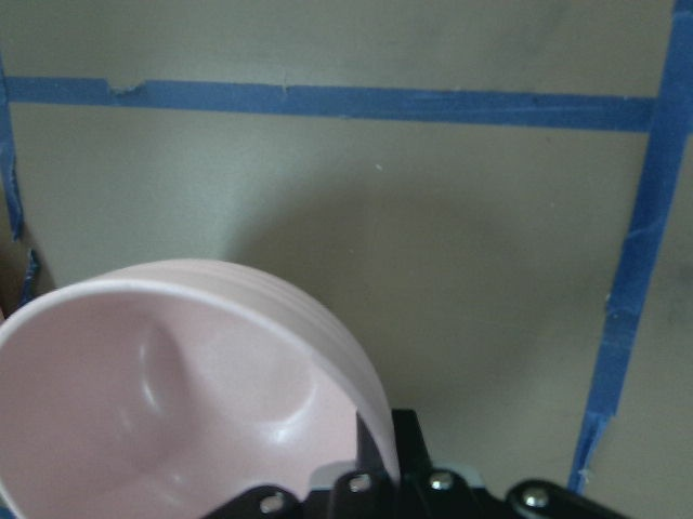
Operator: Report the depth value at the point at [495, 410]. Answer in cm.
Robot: That's 18.5 centimetres.
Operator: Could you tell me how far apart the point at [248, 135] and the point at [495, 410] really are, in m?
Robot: Straight line: 0.134 metres.
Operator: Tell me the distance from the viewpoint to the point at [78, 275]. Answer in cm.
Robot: Depth: 22.0 centimetres.
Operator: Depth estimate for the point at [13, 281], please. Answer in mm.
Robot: The camera is 231 millimetres from the point at [13, 281].
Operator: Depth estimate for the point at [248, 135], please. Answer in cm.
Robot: 17.8 centimetres or so.
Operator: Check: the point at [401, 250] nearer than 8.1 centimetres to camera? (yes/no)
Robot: no
